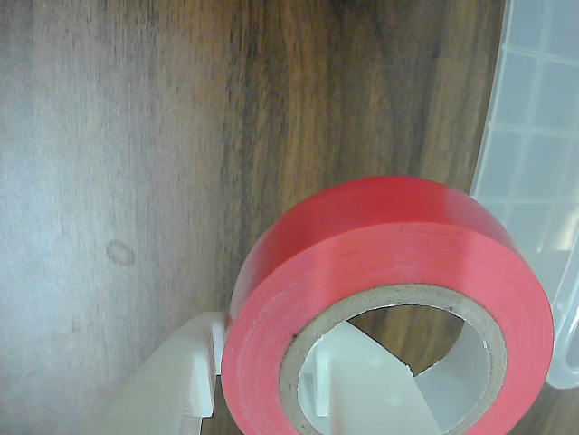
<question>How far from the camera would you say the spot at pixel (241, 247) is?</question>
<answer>Close to 8.3 inches.</answer>
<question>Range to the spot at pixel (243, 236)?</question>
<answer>I'd say 8.3 inches.</answer>
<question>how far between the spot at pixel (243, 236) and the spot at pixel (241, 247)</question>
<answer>They're about 0.3 inches apart.</answer>
